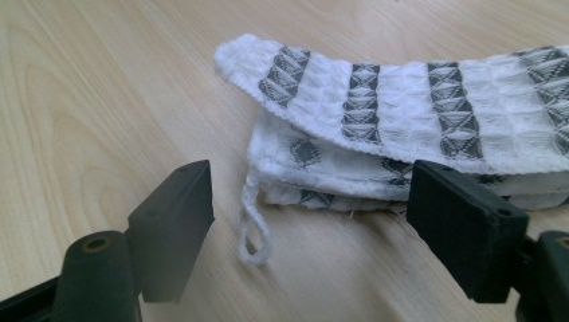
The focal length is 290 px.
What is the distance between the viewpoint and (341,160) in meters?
0.109

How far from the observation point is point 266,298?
0.105m

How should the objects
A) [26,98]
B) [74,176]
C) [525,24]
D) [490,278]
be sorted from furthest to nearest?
[525,24] > [26,98] > [74,176] > [490,278]

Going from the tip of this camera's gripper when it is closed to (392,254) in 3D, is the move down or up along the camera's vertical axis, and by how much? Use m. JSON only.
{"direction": "down", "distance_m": 0.028}

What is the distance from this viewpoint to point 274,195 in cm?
11.4

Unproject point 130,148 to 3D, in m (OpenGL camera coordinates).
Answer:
(-0.071, 0.006, -0.134)

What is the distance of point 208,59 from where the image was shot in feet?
0.536

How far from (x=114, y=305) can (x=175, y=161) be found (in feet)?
0.301

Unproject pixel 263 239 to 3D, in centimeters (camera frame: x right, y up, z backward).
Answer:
(-0.7, -2.6, -9.8)

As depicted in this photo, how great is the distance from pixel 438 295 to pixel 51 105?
0.195 meters

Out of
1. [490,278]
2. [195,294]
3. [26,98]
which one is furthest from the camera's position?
[26,98]

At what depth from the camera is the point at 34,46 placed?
6.52 inches

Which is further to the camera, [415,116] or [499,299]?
[415,116]

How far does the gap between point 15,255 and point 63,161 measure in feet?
0.135

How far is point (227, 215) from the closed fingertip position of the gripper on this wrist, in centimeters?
3.6

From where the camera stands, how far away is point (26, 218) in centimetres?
11.7

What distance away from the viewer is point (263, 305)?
4.11 inches

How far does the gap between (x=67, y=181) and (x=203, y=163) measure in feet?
0.264

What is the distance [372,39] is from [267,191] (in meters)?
0.120

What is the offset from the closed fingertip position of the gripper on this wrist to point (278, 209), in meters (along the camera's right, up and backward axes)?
(-0.011, -0.012, -0.009)

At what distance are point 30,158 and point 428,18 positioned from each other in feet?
0.768

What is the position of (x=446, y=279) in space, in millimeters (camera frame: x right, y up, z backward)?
(62, -45, -110)

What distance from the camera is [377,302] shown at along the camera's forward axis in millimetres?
106

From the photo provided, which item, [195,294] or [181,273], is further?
[195,294]

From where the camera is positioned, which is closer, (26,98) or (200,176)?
(200,176)

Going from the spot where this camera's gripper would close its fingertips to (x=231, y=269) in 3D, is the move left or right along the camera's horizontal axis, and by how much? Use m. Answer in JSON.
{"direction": "left", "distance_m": 0.029}

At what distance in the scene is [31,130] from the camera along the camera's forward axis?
0.452 ft
